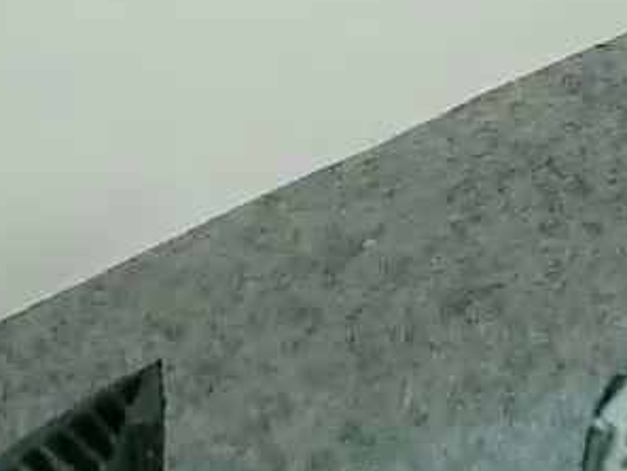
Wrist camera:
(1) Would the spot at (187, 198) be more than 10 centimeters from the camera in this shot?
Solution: yes
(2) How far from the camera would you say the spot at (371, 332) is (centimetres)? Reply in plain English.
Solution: The estimated depth of the spot at (371, 332) from the camera is 27.3 centimeters.
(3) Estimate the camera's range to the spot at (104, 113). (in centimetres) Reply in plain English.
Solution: The image puts the spot at (104, 113) at a depth of 28.9 centimeters.
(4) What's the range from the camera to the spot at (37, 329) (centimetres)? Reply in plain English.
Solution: The depth of the spot at (37, 329) is 30.2 centimeters.
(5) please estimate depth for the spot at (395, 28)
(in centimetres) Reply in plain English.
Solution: The distance from the camera to the spot at (395, 28) is 30.3 centimeters.
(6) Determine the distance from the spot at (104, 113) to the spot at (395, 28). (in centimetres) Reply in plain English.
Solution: Between the spot at (104, 113) and the spot at (395, 28), the distance is 9.4 centimeters.
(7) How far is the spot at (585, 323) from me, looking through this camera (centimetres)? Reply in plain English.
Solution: The scene depth at the spot at (585, 323) is 26.1 centimeters.
